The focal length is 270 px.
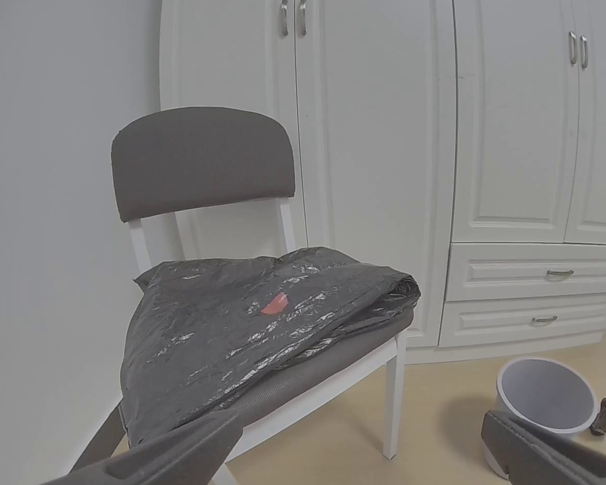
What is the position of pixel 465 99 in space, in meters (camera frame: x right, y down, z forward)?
(0.387, -0.380, 0.560)

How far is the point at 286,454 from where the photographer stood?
0.56 metres

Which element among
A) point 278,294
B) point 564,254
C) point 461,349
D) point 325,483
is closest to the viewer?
point 278,294

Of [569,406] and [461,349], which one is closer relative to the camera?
[569,406]

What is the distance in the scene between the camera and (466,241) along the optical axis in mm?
654

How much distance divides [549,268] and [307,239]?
2.503ft

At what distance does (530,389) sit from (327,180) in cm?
74.7

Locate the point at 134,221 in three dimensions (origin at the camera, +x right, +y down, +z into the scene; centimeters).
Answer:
(-33.1, -4.9, 49.8)

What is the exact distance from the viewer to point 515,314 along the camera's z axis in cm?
67.4

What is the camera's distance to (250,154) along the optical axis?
23.04 inches

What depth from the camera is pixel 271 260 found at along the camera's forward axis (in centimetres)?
51.6

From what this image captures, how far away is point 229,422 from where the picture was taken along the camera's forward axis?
7.9 cm

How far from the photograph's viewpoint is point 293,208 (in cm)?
72.6

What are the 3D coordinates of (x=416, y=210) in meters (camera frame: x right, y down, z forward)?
(0.294, -0.092, 0.662)

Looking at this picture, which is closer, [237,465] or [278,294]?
[278,294]

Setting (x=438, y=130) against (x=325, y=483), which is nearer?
(x=325, y=483)

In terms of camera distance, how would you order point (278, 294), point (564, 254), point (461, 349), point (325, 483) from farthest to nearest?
point (461, 349)
point (564, 254)
point (325, 483)
point (278, 294)

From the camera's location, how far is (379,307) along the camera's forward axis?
1.072ft

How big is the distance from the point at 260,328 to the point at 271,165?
42.7cm

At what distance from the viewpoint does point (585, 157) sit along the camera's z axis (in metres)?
0.50

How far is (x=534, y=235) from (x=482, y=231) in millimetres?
182

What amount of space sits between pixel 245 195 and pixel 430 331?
674mm

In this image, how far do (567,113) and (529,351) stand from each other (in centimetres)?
83.2
